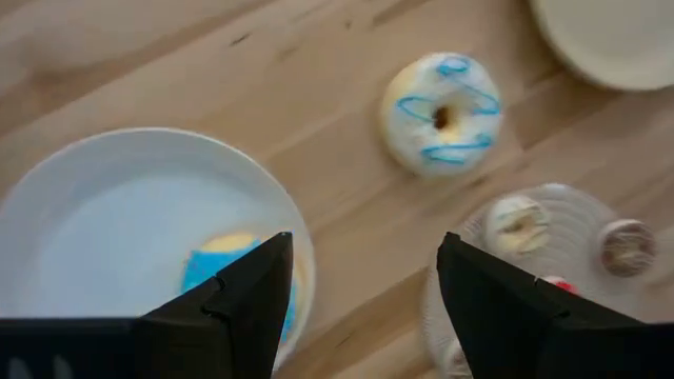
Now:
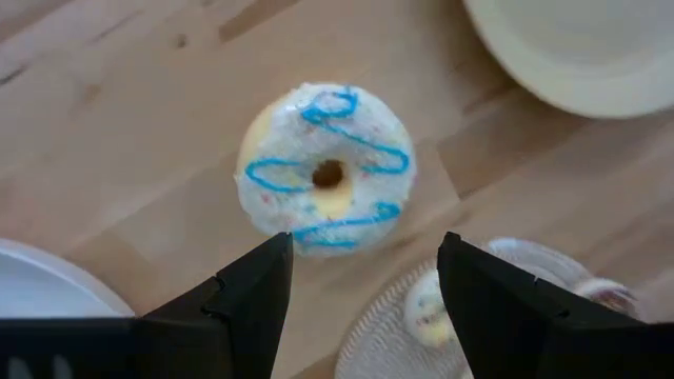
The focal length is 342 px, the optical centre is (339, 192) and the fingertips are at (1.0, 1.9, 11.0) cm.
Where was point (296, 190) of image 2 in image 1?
[427, 119]
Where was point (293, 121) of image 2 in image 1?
[431, 72]
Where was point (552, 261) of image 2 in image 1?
[591, 205]
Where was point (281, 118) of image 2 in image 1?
[423, 70]
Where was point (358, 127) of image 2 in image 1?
[471, 80]
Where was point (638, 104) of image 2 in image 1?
[654, 81]
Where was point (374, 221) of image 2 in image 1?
[476, 147]
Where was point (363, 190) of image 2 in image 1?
[470, 124]
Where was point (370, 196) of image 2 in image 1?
[474, 129]
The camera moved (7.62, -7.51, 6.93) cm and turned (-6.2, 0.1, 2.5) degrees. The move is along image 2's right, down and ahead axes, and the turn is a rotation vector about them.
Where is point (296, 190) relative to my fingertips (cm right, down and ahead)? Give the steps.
Match in image 1: (427, 119)
Lens distortion: small
Corrected for the turn = (427, 119) rotated by (6.2, -0.1, -2.5) degrees = (425, 75)
Parallax in x = 425 - 296 = 129 px
Pixels from centre = 425 - 339 = 86 px
Depth = (focal length * move right - pixels from centre * move ahead) / parallax = (342 * 7.62 - 86 * 6.93) / 129 = (2606.04 - 595.98) / 129 = 2010.06 / 129 = 15.6 cm
Right of the camera = (x - centre x) * depth / focal length = (296 - 339) * 15.6 / 342 = -2.0 cm
Down from the camera = (y - centre y) * depth / focal length = (190 - 192) * 15.6 / 342 = -0.1 cm
From the fingertips = (right, down, depth) - fingertips = (-2.0, -0.1, 15.6) - (1.0, 1.9, 11.0) = (-3.0, -2.0, 4.6) cm
Would closing now pinch that exact spot? no
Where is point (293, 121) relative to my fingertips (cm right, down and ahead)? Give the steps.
Match in image 1: (431, 72)
Lens distortion: small
Corrected for the turn = (431, 72) rotated by (6.2, -0.1, -2.5) degrees = (428, 25)
Parallax in x = 428 - 293 = 135 px
Pixels from centre = 428 - 339 = 89 px
Depth = (focal length * move right - pixels from centre * move ahead) / parallax = (342 * 7.62 - 89 * 6.93) / 135 = (2606.04 - 616.77) / 135 = 1989.27 / 135 = 14.7 cm
Right of the camera = (x - centre x) * depth / focal length = (293 - 339) * 14.7 / 342 = -2.0 cm
Down from the camera = (y - centre y) * depth / focal length = (121 - 192) * 14.7 / 342 = -3.1 cm
From the fingertips = (right, down, depth) - fingertips = (-2.0, -3.1, 14.7) - (1.0, 1.9, 11.0) = (-3.0, -5.0, 3.7) cm
Would closing now pinch that exact spot? no
